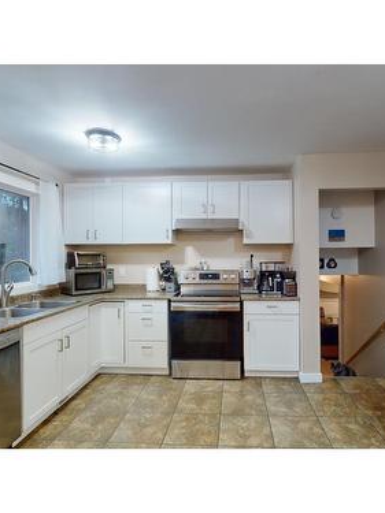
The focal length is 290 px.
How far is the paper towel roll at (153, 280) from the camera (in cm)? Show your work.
Endpoints: (152, 265), (153, 292)
Actual span ≈ 32.8 cm
Apparent span = √((153 − 152)² + (292 − 265)²) = 27 px
Depth = focal length × actual span / apparent span = 290 × 32.8 / 27 = 352.3 cm
